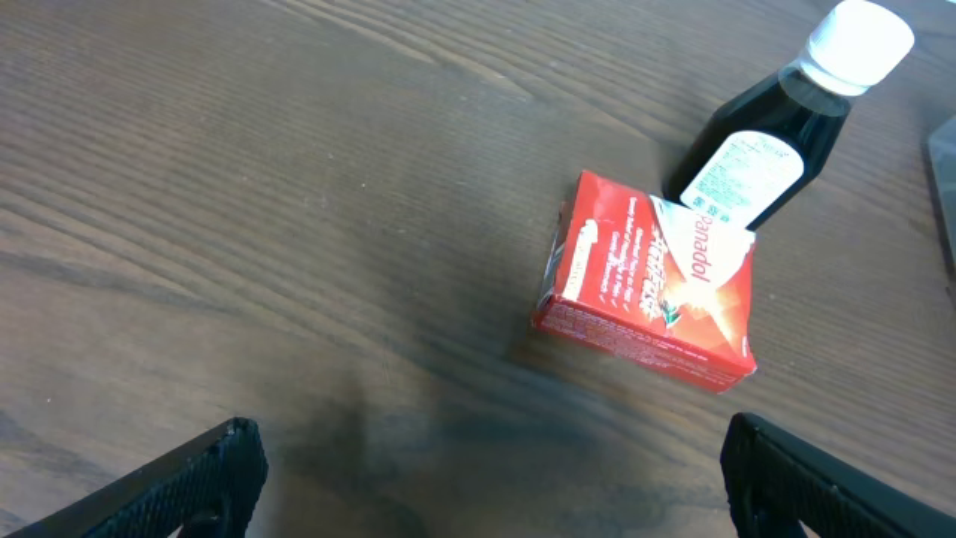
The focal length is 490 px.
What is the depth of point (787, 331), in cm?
23.7
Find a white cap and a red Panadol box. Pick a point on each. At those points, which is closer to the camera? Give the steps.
White cap: at (861, 39), depth ≈ 17.3 cm
Red Panadol box: at (646, 293), depth ≈ 19.4 cm
Compare the depths: 17.3 < 19.4
Answer: white cap
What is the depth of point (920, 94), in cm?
37.3
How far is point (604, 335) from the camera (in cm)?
20.0
